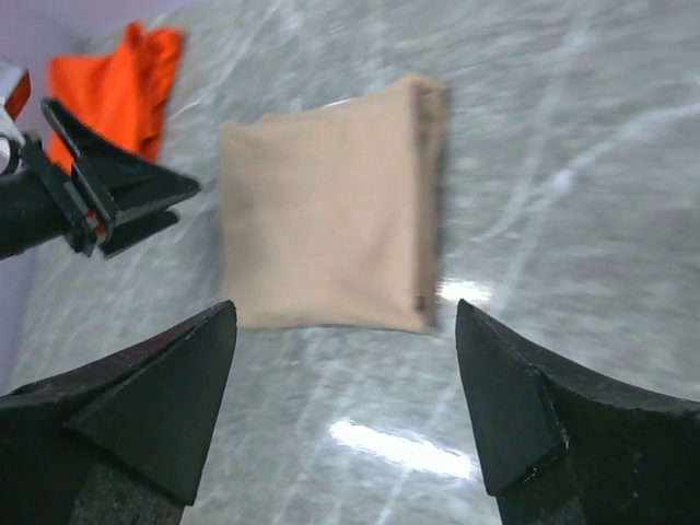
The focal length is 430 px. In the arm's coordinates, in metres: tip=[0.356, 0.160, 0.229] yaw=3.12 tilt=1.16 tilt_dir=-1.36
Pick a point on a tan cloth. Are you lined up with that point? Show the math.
Tan cloth: pixel (329, 223)
Going straight down, the gripper lands at: (483, 339)
Gap right in the picture ≈ -0.124 m
Gap up in the picture ≈ 0.103 m
Picture right, in the arm's axes = (cos(yaw), sin(yaw)) = (cos(3.12), sin(3.12)) = (-1.000, 0.022)
Picture up, in the arm's axes = (-sin(yaw), cos(yaw)) = (-0.022, -1.000)
Move = gap right * picture right + gap up * picture up = -0.124 * (-1.000, 0.022) + 0.103 * (-0.022, -1.000) = (0.122, -0.106) m
Goal = tip + move = (0.356, 0.160) + (0.122, -0.106) = (0.478, 0.054) m
Length of the move = sqrt(0.122^2 + (-0.106)^2) = 0.162 m
Lined up (within 0.02 m)? 0.162 >= 0.02, so no
